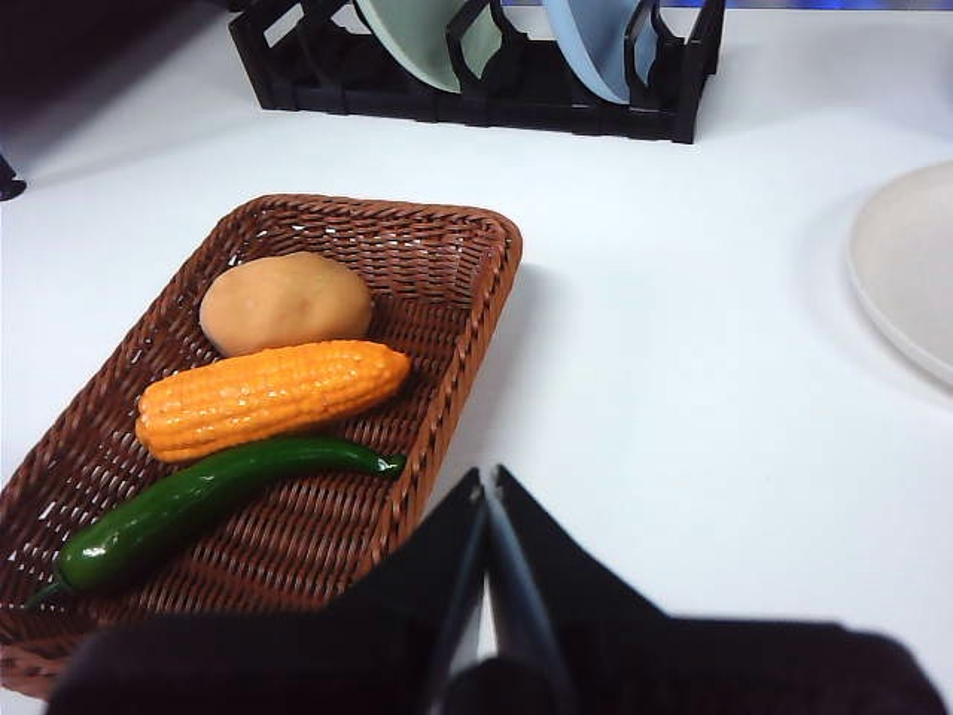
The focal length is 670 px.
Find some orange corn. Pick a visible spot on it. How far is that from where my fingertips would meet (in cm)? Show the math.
Where the fingertips would meet: pixel (487, 485), depth ≈ 13.4 cm
Orange corn: pixel (227, 402), depth ≈ 33.2 cm
Ahead = object depth - fingertip depth = 33.2 - 13.4 = 19.8 cm
Right of the fingertips ≈ -12.9 cm
Down from the fingertips ≈ -0.3 cm
Total distance = √(ahead² + right² + down²) = √(19.8² + (-12.9)² + (-0.3)²) = 23.6 cm
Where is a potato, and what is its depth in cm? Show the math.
Pixel: (295, 298)
Edges: (200, 313), (366, 289)
Size in pixels = √((366 - 200)² + (313 - 289)²) = 168 px
Real size ≈ 8.8 cm
Depth = focal length · real size / size in pixels = 670 · 8.8 / 168 = 35.1 cm
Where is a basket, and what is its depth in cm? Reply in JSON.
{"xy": [438, 264], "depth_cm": 41.4}
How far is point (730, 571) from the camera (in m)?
0.308
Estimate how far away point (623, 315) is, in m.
0.420
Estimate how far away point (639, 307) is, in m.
0.422
